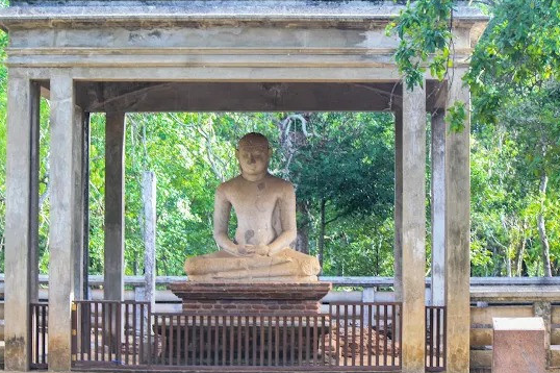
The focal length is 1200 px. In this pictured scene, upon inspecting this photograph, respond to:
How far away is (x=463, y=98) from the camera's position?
543 inches

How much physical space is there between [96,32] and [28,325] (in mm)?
3448

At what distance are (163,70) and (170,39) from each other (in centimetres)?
37

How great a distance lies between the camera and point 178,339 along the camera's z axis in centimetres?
1354

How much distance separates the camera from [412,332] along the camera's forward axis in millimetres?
13504

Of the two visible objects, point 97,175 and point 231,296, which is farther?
point 97,175

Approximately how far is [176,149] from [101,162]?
1794 millimetres

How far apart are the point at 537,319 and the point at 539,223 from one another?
13.6 m

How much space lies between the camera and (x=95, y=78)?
45.5 ft

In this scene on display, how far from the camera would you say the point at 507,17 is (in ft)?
39.8

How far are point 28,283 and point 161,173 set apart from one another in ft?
42.8

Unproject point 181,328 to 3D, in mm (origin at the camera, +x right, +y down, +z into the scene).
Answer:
(-1151, 1663, 13992)

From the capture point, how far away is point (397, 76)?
45.0 feet

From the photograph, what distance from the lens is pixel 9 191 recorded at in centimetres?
1372

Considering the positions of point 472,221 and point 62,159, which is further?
point 472,221

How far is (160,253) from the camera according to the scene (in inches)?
1102

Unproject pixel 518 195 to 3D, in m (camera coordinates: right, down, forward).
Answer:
(4.95, 0.18, 24.91)

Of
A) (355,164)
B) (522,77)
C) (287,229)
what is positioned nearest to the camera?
(522,77)

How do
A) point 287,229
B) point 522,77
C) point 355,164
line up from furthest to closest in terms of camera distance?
point 355,164 → point 287,229 → point 522,77

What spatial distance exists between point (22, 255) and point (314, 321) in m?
3.43

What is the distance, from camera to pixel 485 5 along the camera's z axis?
22.5 metres

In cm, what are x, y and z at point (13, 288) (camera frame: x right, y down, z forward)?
(-305, 116, 1363)
